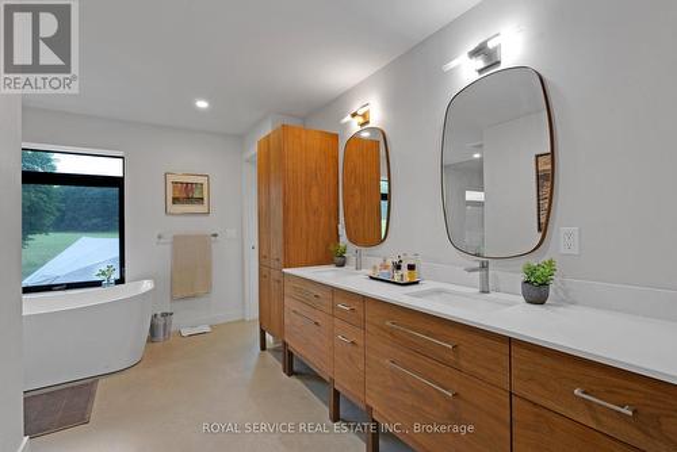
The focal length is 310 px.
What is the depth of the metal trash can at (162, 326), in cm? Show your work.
Edges: (161, 312), (161, 341)
Actual size ≈ 33.6 cm
Size in pixels = 341 − 312 = 29 px
Depth = focal length × actual size ÷ size in pixels = 310 × 33.6 ÷ 29 = 359.2 cm
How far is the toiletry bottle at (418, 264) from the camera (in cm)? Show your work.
Edges: (416, 253), (420, 279)
Actual size ≈ 18.1 cm
Size in pixels = √((420 − 416)² + (279 − 253)²) = 26 px
Depth = focal length × actual size ÷ size in pixels = 310 × 18.1 ÷ 26 = 215.8 cm
